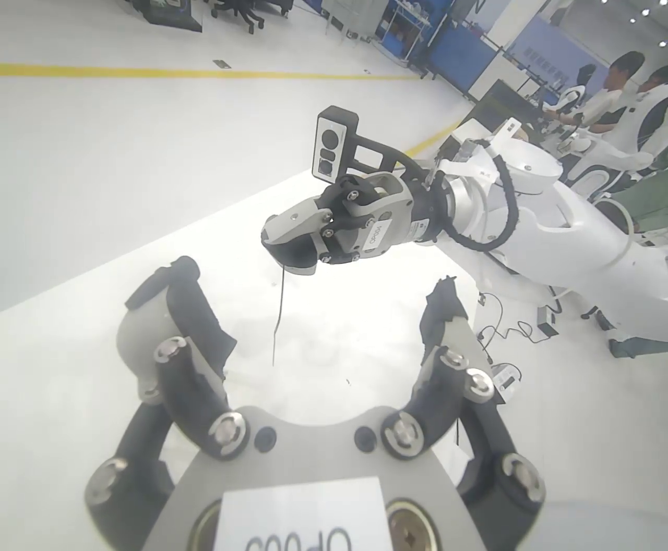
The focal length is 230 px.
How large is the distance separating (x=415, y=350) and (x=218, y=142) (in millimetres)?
1739

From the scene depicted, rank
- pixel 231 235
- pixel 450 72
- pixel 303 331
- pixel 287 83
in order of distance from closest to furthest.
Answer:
pixel 303 331 → pixel 231 235 → pixel 287 83 → pixel 450 72

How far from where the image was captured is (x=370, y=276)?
1.748 ft

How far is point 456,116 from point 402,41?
68.86 inches

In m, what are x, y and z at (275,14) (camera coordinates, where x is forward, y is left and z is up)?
(3.298, 0.645, 3.683)

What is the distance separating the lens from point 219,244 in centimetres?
42.2

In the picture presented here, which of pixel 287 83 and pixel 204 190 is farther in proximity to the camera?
pixel 287 83

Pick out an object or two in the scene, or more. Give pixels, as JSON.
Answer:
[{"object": "thin black zip tie", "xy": [282, 291]}]

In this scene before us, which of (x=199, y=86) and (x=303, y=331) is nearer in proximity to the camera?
(x=303, y=331)

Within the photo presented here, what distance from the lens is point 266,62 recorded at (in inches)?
95.39

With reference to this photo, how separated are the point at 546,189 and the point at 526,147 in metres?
0.04

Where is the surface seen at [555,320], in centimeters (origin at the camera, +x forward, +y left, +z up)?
(215.8, -217.6, -42.9)

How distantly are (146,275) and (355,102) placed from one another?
336.5 centimetres

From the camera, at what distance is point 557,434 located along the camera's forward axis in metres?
1.48

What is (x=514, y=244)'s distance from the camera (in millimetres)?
228

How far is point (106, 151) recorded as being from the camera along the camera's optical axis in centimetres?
119.4

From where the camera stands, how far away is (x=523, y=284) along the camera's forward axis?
89.24 inches

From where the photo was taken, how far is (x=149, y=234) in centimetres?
107.3
